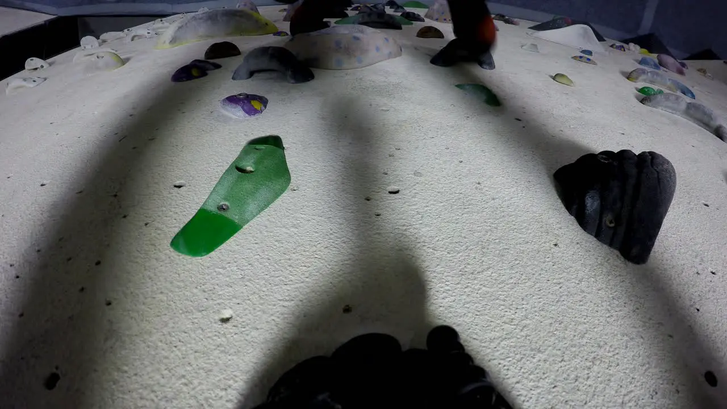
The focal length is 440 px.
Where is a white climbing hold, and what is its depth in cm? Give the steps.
Location: (216, 26)
Edges: (159, 38), (270, 20)
Apparent size = √((270 − 159)² + (38 − 20)²) = 112 px
True size ≈ 55.8 cm
Depth = focal length × true size ÷ apparent size = 440 × 55.8 ÷ 112 = 219.2 cm
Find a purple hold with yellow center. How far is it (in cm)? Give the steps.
Location: (244, 105)
Edges: (220, 105), (267, 104)
Apparent size = √((267 − 220)² + (105 − 104)²) = 47 px
True size ≈ 14.4 cm
Depth = focal length × true size ÷ apparent size = 440 × 14.4 ÷ 47 = 134.8 cm
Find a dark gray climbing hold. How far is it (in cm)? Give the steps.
Location: (618, 198)
Edges: (559, 168), (662, 221)
Apparent size = √((662 − 559)² + (221 − 168)²) = 116 px
True size ≈ 26.1 cm
Depth = focal length × true size ÷ apparent size = 440 × 26.1 ÷ 116 = 99.0 cm
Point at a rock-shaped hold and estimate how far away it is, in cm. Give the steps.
Location: (344, 48)
Edges: (287, 48), (400, 46)
Apparent size = √((400 − 287)² + (48 − 46)²) = 113 px
True size ≈ 44.5 cm
Depth = focal length × true size ÷ apparent size = 440 × 44.5 ÷ 113 = 173.3 cm
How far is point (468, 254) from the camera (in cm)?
92.9
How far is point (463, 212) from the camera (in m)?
1.027
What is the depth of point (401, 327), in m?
0.800
